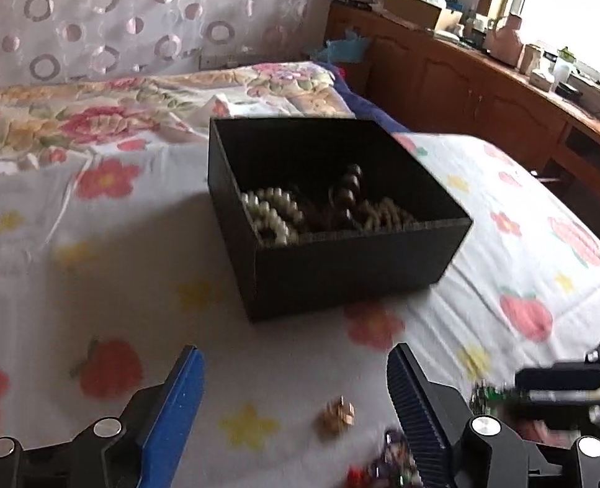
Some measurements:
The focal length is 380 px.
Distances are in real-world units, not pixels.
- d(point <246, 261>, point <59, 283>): 11.5 cm
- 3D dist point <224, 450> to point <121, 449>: 9.0 cm
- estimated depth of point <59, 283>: 19.0 cm
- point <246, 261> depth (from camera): 18.0 cm
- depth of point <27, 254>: 20.0 cm
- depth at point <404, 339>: 20.4 cm
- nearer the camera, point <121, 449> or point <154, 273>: point <121, 449>
